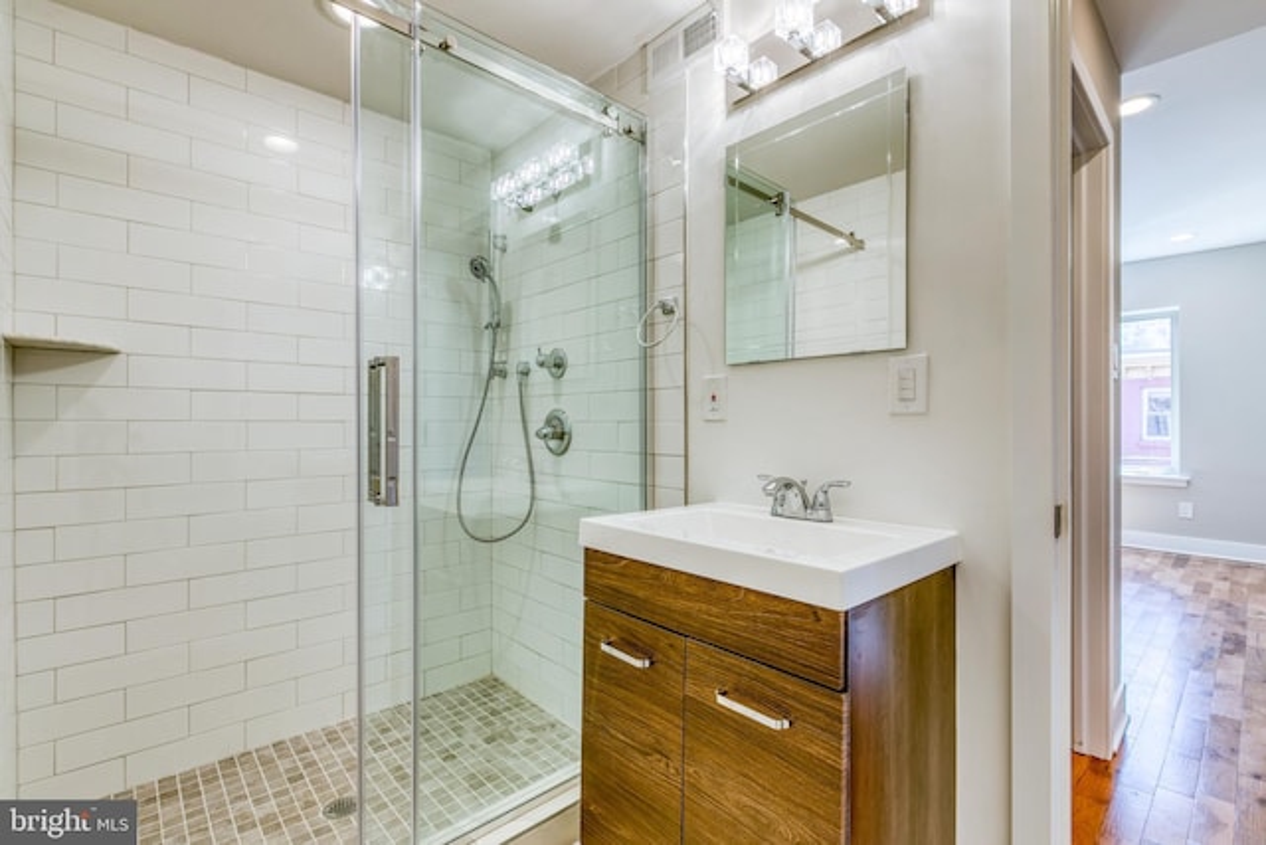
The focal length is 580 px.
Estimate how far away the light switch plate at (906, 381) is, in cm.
134.0
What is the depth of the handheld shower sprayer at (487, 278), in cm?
184.2
